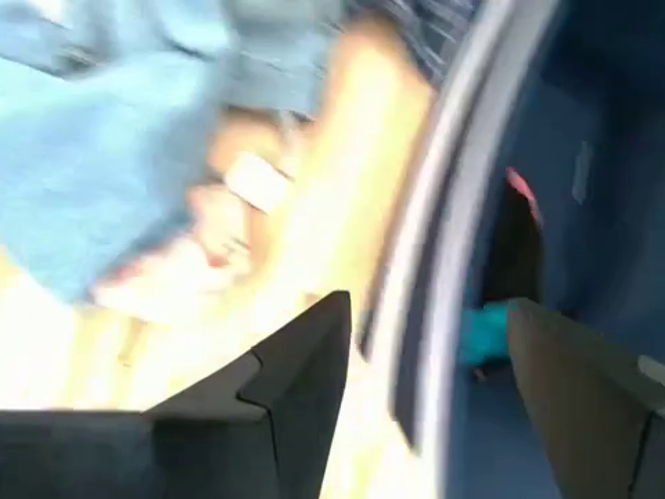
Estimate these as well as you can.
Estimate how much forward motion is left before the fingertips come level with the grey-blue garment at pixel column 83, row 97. 19.6cm.
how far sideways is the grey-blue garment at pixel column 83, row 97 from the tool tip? Left by 19.8cm.
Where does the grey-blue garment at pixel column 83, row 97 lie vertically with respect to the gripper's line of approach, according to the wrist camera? Up by 4.8cm.
